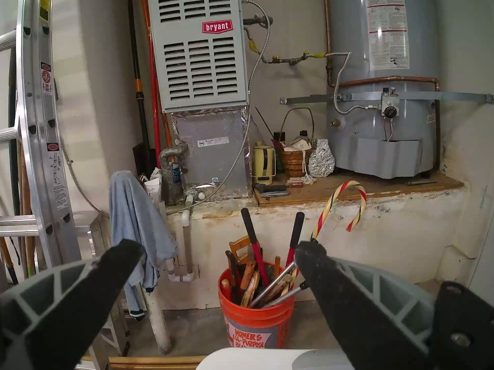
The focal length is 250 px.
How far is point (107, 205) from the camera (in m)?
1.117
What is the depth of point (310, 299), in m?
1.301
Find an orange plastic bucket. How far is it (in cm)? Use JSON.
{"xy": [250, 327], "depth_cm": 90.1}
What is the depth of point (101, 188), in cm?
108.9
